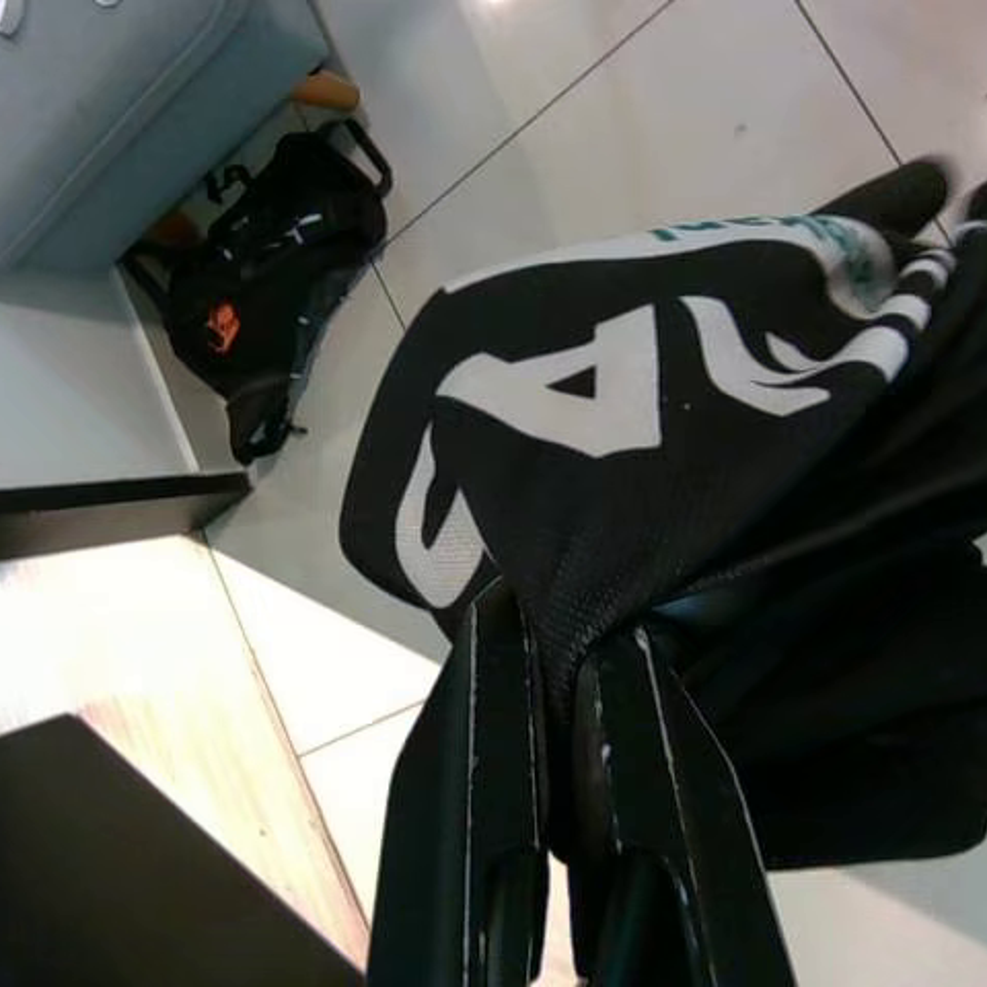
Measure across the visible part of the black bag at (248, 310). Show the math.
True size ≈ 32.2 cm
Edge pixels: (175, 353), (385, 231)
Apparent size = √((385 - 175)² + (353 - 231)²) = 243 px
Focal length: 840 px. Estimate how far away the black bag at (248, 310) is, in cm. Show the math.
Depth = focal length × true size / apparent size = 840 × 32.2 / 243 = 111.3 cm
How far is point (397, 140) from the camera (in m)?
1.026
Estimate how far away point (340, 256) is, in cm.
101.6
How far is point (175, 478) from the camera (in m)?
1.082
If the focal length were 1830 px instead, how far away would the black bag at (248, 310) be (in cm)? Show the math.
Depth = focal length × true size / apparent size = 1830 × 32.2 / 243 = 242.5 cm
